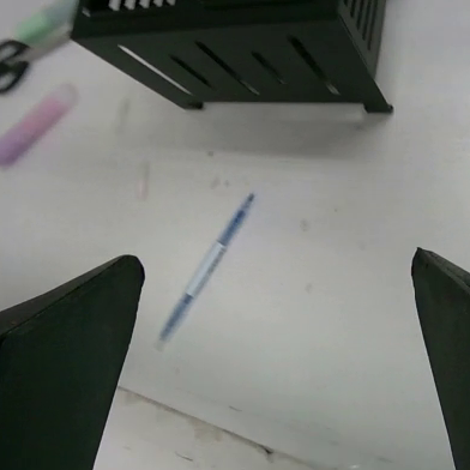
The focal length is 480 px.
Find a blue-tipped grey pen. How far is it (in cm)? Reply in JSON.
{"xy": [220, 247], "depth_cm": 38.0}
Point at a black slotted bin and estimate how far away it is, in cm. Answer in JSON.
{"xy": [214, 6], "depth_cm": 26.0}
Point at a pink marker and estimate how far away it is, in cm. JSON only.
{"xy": [24, 133], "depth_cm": 48.4}
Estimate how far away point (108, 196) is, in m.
0.440
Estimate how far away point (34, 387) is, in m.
0.088
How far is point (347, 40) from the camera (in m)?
0.250
